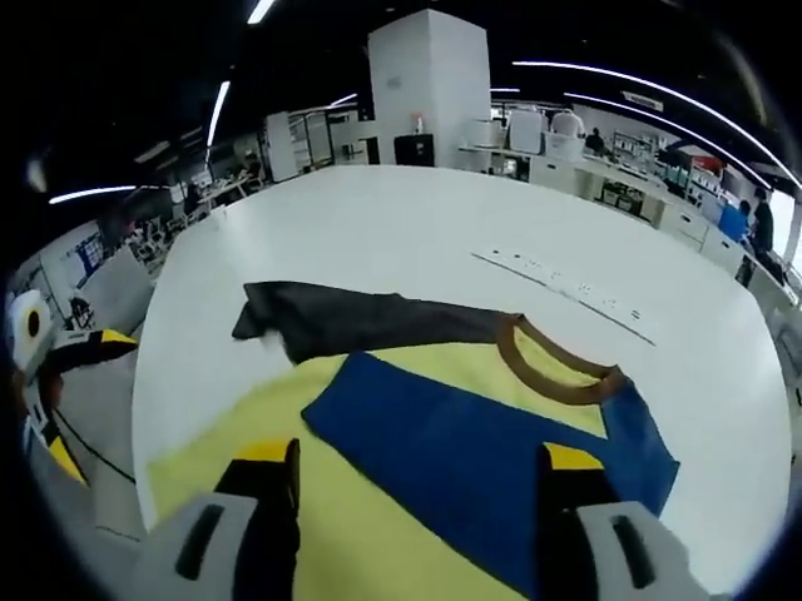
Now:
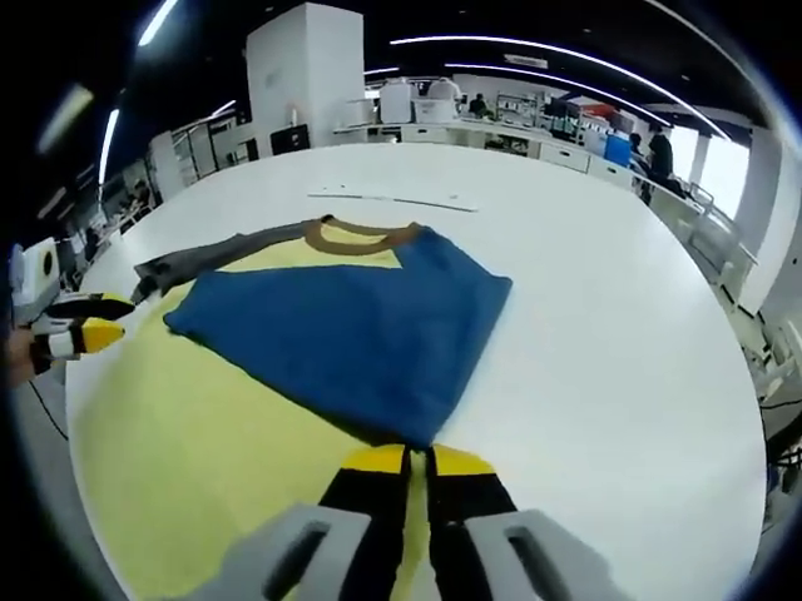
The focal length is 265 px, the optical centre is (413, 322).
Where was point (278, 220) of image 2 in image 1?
[446, 290]
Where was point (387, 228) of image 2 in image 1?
[587, 361]
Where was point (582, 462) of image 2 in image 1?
out of view
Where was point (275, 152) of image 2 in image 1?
[398, 159]
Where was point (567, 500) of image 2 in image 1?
out of view
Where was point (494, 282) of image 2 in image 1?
[669, 467]
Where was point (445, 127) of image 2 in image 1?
[573, 166]
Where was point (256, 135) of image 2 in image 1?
[378, 135]
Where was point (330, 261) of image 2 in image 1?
[533, 404]
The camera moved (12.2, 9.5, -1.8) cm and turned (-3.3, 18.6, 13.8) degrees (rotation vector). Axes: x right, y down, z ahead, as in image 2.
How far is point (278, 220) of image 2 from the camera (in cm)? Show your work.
In image 1: (446, 290)
Lens distortion: too large to triangulate
Depth ~ 33.1 cm
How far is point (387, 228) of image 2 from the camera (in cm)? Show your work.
In image 1: (587, 361)
Lens distortion: too large to triangulate
Depth ~ 28.0 cm
